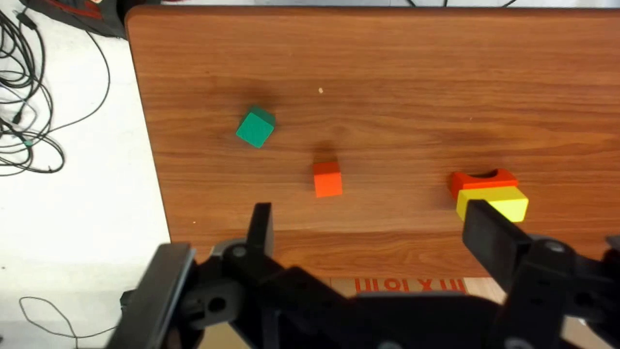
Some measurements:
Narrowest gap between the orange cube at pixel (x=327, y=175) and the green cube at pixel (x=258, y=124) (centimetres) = 6.6 centimeters
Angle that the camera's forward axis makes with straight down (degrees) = 29°
